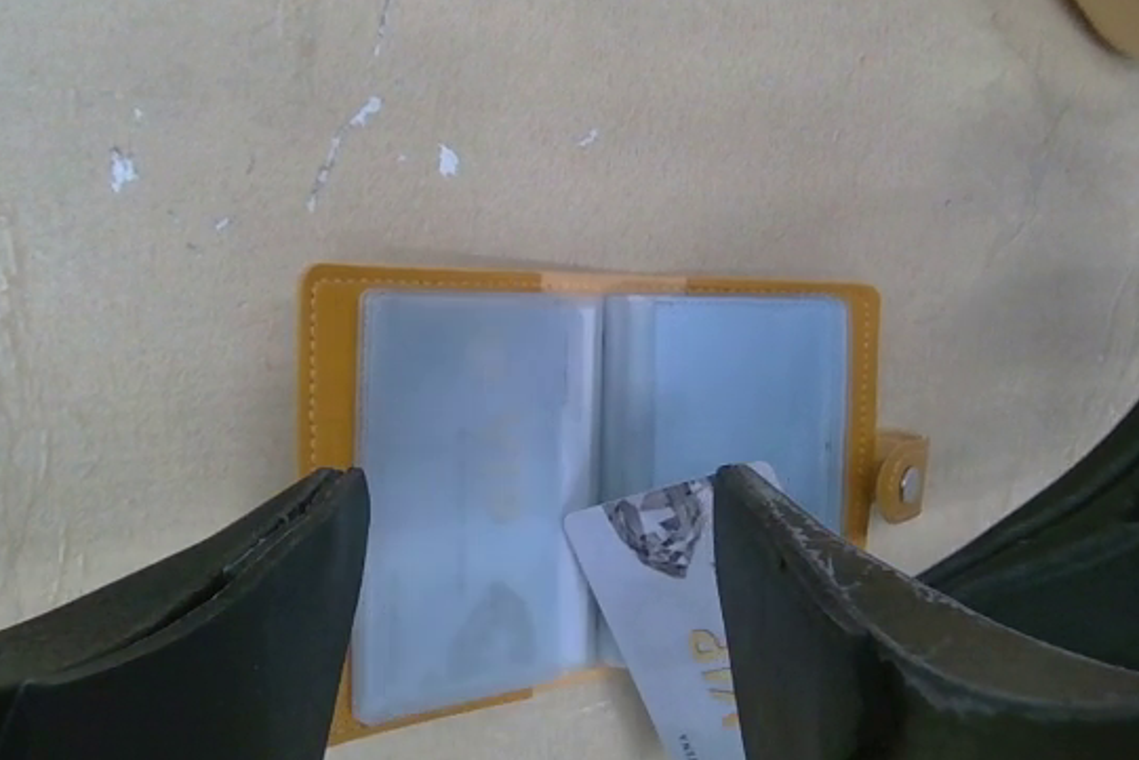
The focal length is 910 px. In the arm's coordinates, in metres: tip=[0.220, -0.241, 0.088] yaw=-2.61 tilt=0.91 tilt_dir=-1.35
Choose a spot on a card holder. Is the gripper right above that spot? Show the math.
Card holder: pixel (523, 394)
Where the gripper would land: (446, 447)
Offset right in the image ≈ 0.017 m
Offset up in the image ≈ 0.012 m
Image right, in the arm's axes = (cos(yaw), sin(yaw)) = (cos(-2.61), sin(-2.61)) = (-0.862, -0.507)
Image up, in the arm's axes = (-sin(yaw), cos(yaw)) = (0.507, -0.862)
Move = offset right × image right + offset up × image up = 0.017 × (-0.862, -0.507) + 0.012 × (0.507, -0.862) = (-0.009, -0.019) m
Target = tip + move = (0.220, -0.241) + (-0.009, -0.019) = (0.211, -0.260) m
Distance to move = √((-0.009)² + (-0.019)²) = 0.021 m
Lined up (within 0.02 m)? 0.021 ≥ 0.02, so no
